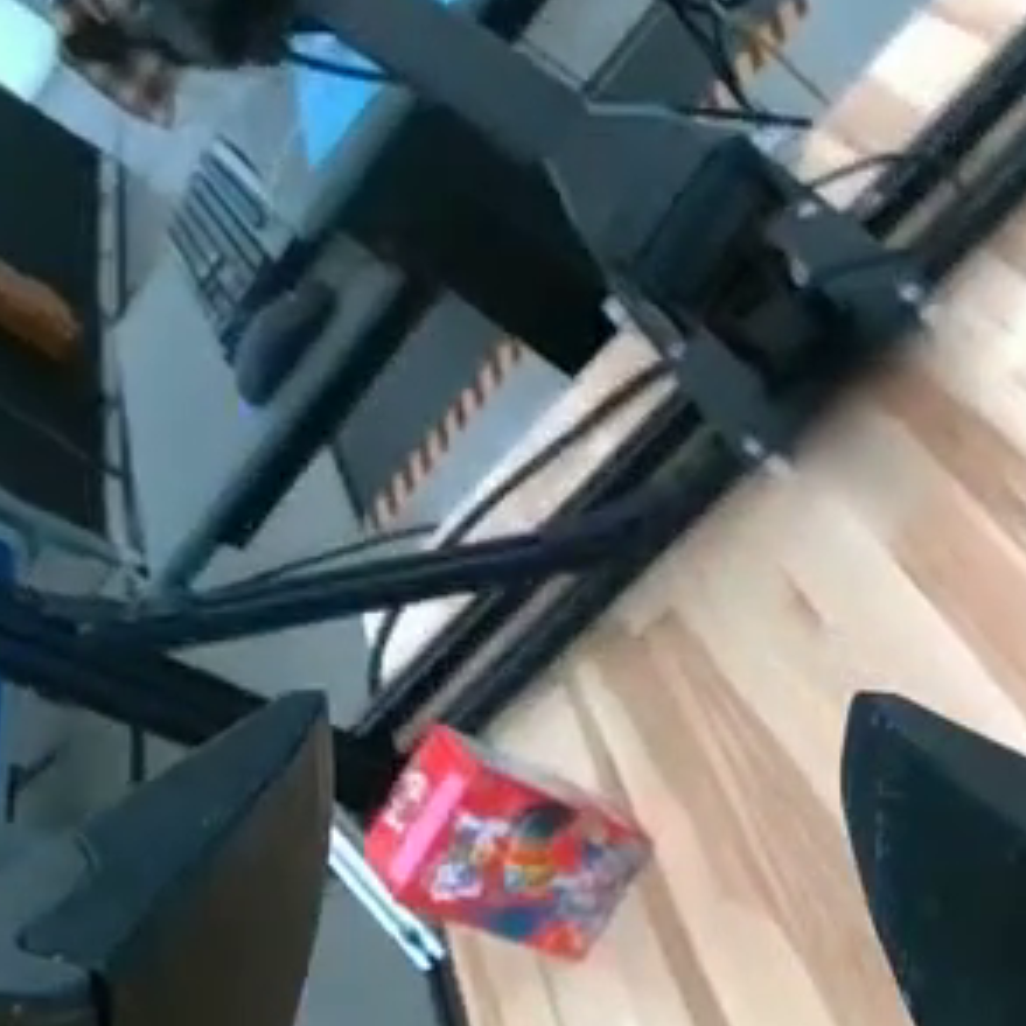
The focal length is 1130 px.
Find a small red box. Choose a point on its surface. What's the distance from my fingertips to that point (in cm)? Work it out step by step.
Where the fingertips would meet: at (601, 745), depth ≈ 10.9 cm
Small red box: at (502, 856), depth ≈ 51.8 cm
Forward = object depth - fingertip depth = 51.8 - 10.9 = 40.9 cm
Right of the fingertips ≈ -0.6 cm
Down from the fingertips ≈ 12.1 cm
Straight-line distance = √(forward² + right² + down²) = √(40.9² + (-0.6)² + 12.1²) = 42.7 cm
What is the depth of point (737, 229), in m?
0.561
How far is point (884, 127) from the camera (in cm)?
64.8
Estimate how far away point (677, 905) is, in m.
0.538
